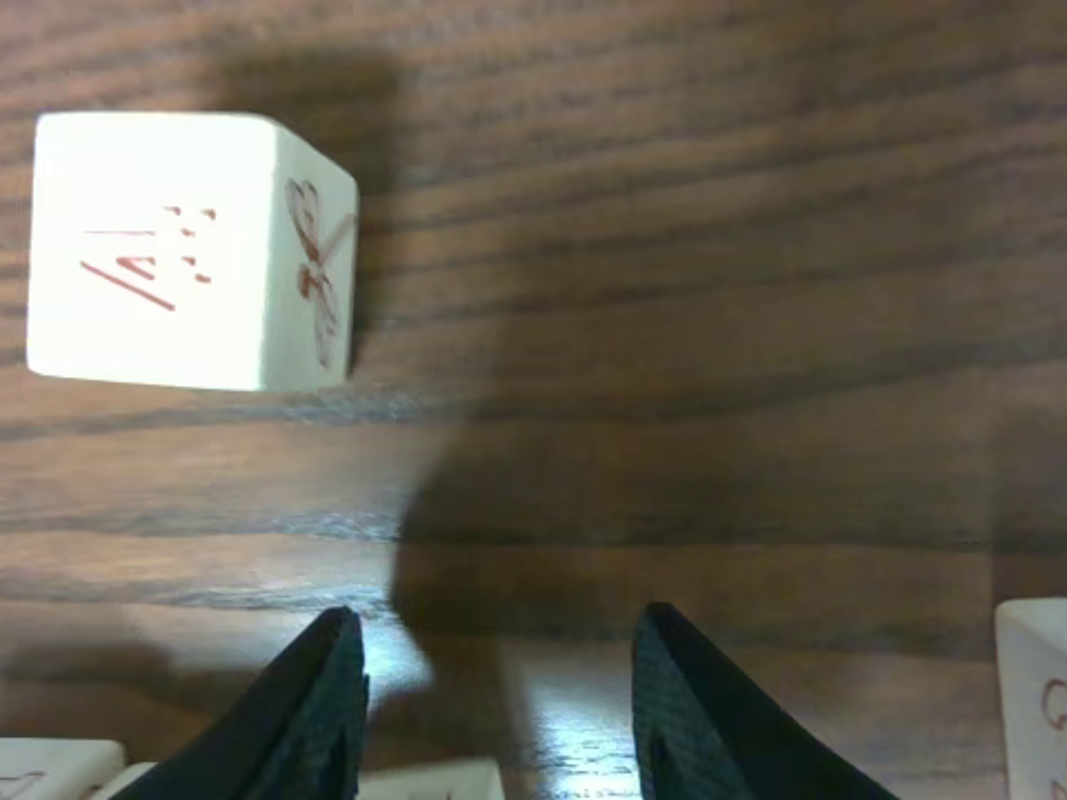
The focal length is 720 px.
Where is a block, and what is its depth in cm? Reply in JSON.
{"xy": [192, 207], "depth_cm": 8.1}
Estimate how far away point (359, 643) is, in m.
0.094
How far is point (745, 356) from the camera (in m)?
0.101
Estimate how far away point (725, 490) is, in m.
0.102
